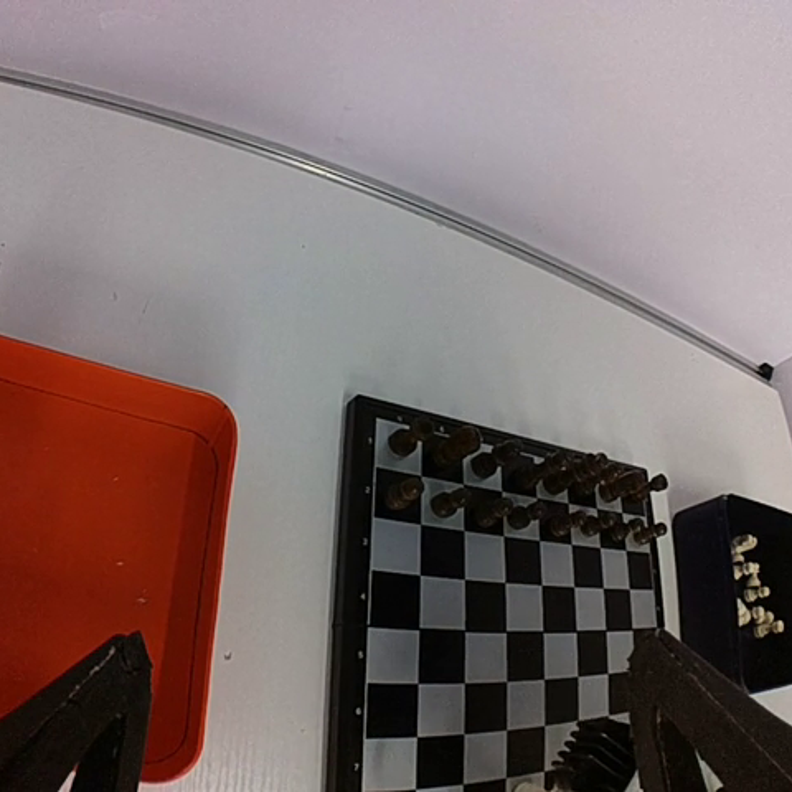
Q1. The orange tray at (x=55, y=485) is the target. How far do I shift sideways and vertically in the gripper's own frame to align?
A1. 17.6 cm to the left; 6.9 cm down

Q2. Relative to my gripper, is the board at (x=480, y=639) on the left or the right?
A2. right

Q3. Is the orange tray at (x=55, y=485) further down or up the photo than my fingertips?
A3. up

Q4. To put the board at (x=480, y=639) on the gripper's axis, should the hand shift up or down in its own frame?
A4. down

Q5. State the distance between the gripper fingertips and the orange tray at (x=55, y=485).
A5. ~23.9 cm

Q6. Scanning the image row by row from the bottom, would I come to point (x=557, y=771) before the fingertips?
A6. yes

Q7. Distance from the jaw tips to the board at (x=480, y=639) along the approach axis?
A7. ~15.7 cm

